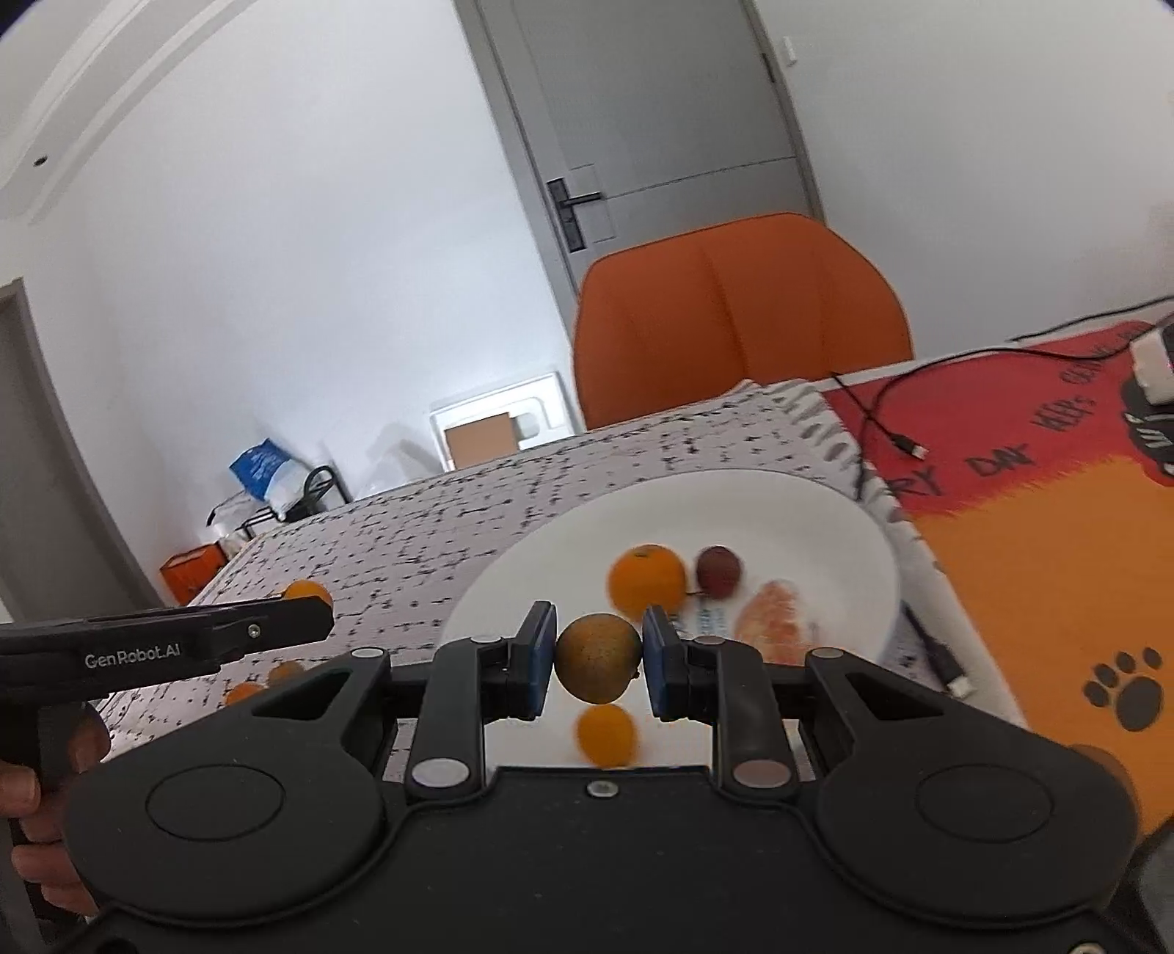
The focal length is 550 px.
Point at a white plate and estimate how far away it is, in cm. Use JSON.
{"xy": [789, 528], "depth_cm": 25.9}
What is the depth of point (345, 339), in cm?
170.1
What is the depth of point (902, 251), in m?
1.06
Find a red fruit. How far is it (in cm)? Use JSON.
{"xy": [719, 568], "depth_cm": 25.2}
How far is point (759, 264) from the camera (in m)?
0.72
